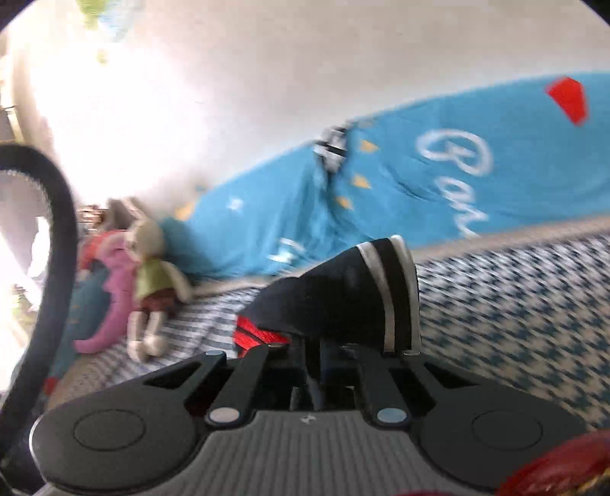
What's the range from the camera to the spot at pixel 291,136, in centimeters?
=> 43.6 centimetres
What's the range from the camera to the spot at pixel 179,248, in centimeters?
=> 60.5 centimetres
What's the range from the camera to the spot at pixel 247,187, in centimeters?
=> 45.2 centimetres
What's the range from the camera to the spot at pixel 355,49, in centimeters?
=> 31.0 centimetres
